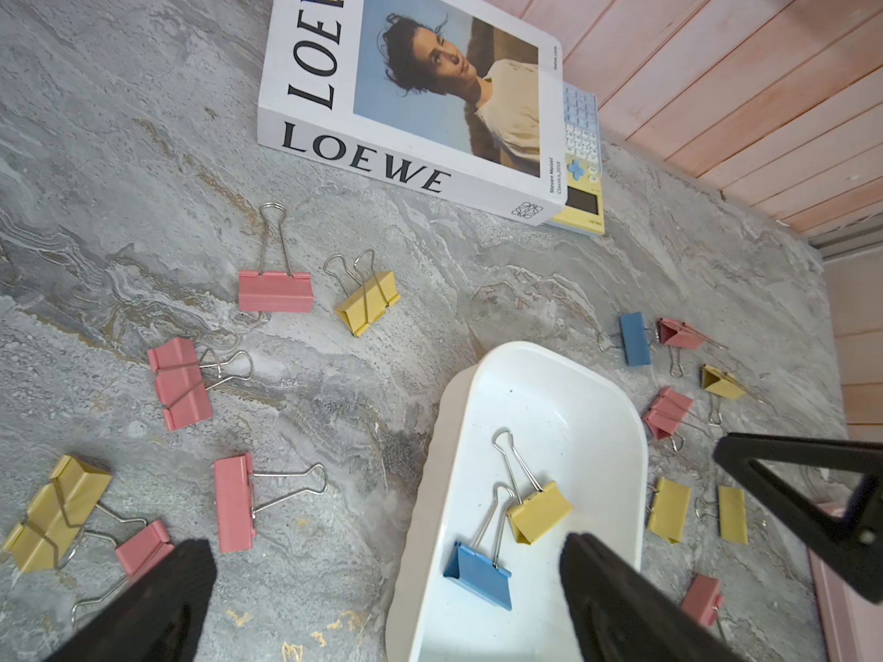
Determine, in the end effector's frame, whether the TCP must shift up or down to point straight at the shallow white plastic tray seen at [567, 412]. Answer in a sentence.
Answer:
For pointing at the shallow white plastic tray seen at [567, 412], the required vertical shift in the gripper's own frame is down.
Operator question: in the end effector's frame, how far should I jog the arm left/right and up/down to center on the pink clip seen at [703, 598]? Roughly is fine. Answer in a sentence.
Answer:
To center the pink clip seen at [703, 598] on the tool axis, the gripper moves 297 mm right and 272 mm down.
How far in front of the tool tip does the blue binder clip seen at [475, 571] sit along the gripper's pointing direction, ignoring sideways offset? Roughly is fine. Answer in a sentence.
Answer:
The gripper's remaining advance to be level with the blue binder clip seen at [475, 571] is 108 mm.
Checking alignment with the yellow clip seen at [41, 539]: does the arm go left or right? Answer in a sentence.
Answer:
From the hand's current position, the yellow clip seen at [41, 539] is to the left.
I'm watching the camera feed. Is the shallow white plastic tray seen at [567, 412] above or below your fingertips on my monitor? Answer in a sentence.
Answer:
In the camera image, the shallow white plastic tray seen at [567, 412] is above the fingertips.
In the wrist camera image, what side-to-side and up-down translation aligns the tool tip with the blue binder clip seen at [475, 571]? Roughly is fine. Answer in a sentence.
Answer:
The planar move that aligns the end effector with the blue binder clip seen at [475, 571] is 65 mm right and 176 mm down.
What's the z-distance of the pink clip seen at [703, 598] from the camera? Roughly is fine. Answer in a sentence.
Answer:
From where the picture was taken, the pink clip seen at [703, 598] is about 347 mm away.
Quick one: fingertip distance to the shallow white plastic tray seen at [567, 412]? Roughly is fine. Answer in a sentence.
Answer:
Measured from the fingertips, the shallow white plastic tray is 271 mm away.
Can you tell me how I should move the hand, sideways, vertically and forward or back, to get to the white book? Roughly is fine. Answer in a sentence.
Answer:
In the tool frame, the white book is offset from the fingertips by 21 mm right, 118 mm up and 285 mm forward.
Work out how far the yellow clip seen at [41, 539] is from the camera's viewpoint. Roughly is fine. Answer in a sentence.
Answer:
The scene depth at the yellow clip seen at [41, 539] is 192 mm.
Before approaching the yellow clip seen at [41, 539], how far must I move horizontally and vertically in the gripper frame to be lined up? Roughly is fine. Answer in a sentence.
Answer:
The sideways and vertical offset from the gripper's axis to the yellow clip seen at [41, 539] is 179 mm left and 85 mm down.
